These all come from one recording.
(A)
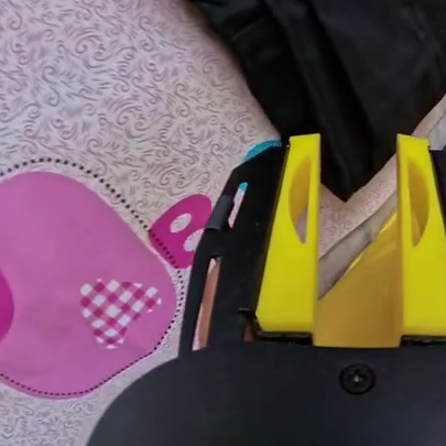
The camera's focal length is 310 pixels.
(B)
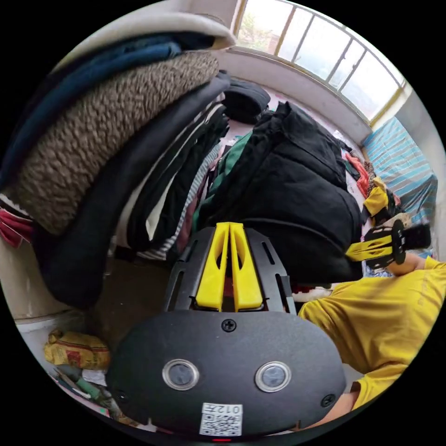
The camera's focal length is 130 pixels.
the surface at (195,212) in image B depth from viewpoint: 289mm
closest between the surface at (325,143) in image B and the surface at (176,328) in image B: the surface at (176,328) in image B
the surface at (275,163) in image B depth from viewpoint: 213mm
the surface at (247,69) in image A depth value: 138mm
